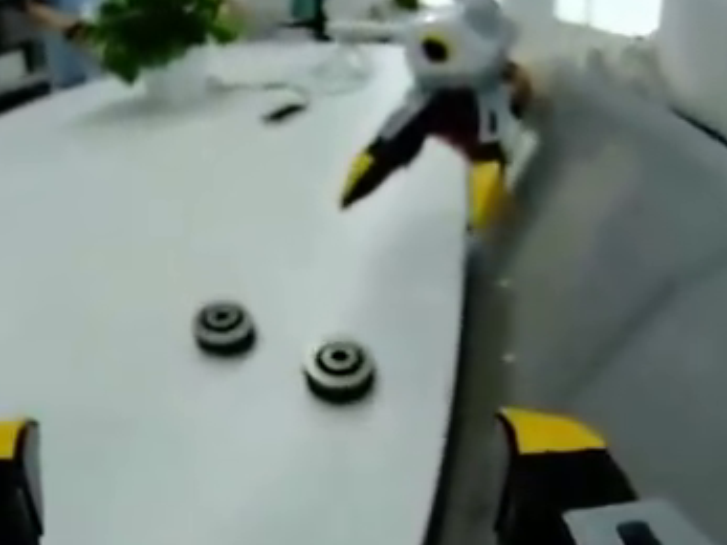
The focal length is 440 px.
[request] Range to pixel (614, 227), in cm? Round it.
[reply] Close to 23 cm.
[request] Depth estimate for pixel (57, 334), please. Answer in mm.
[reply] Looks like 276 mm.
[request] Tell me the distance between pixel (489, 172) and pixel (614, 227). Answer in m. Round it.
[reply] Looks like 0.13 m.
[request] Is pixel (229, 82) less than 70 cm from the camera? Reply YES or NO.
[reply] NO
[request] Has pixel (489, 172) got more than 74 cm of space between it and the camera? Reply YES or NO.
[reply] NO
